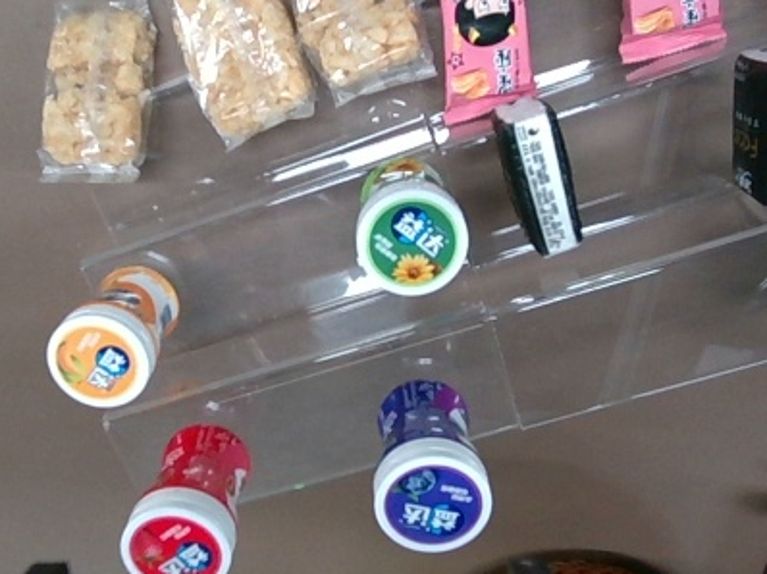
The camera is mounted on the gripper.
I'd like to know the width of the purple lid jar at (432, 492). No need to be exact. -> Approximately 49 millimeters
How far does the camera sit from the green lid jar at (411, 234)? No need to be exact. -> Approximately 364 millimeters
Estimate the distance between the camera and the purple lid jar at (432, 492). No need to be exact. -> Approximately 347 millimeters
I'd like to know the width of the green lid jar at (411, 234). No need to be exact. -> Approximately 53 millimeters
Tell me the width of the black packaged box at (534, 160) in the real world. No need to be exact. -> Approximately 31 millimeters
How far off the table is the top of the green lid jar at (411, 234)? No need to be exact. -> Approximately 167 millimeters
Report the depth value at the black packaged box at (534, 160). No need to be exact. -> Approximately 375 millimeters
